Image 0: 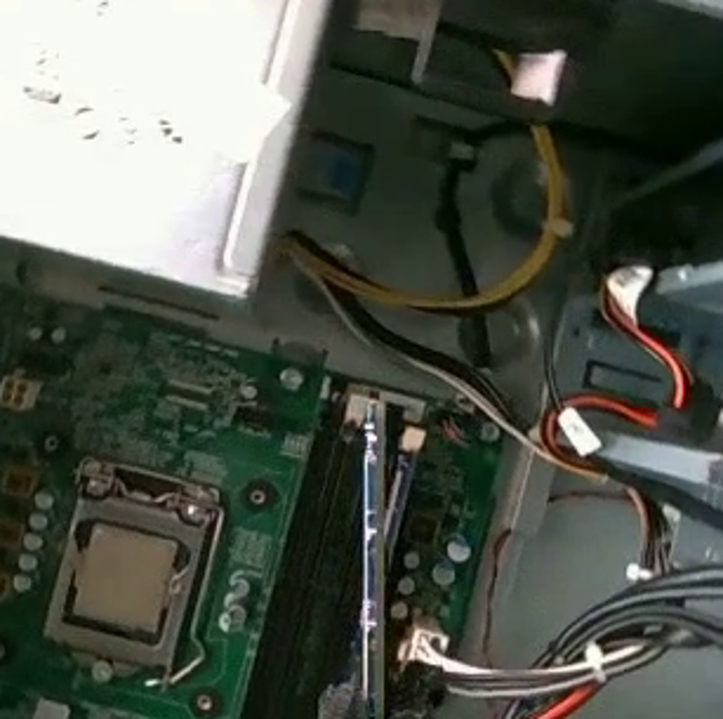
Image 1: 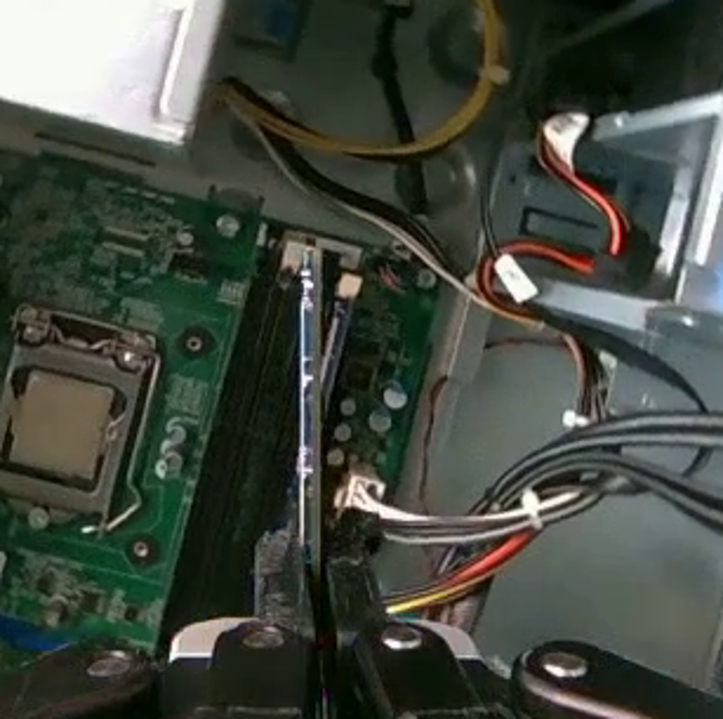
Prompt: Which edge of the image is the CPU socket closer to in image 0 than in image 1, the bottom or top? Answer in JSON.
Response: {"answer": "bottom"}

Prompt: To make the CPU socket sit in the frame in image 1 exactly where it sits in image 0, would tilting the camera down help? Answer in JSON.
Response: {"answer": "no"}

